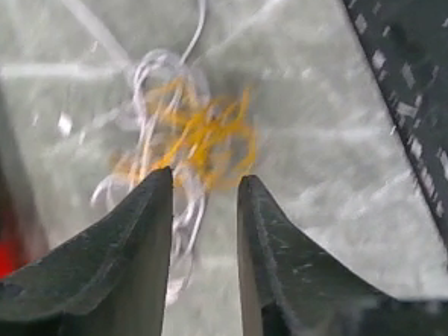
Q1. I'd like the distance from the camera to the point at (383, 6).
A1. 23.5 cm.

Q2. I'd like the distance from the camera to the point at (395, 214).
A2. 23.7 cm.

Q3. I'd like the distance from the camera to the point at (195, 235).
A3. 25.8 cm.

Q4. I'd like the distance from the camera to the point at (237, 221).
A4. 23.2 cm.

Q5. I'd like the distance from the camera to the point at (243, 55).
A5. 25.1 cm.

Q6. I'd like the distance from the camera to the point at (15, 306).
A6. 7.2 cm.

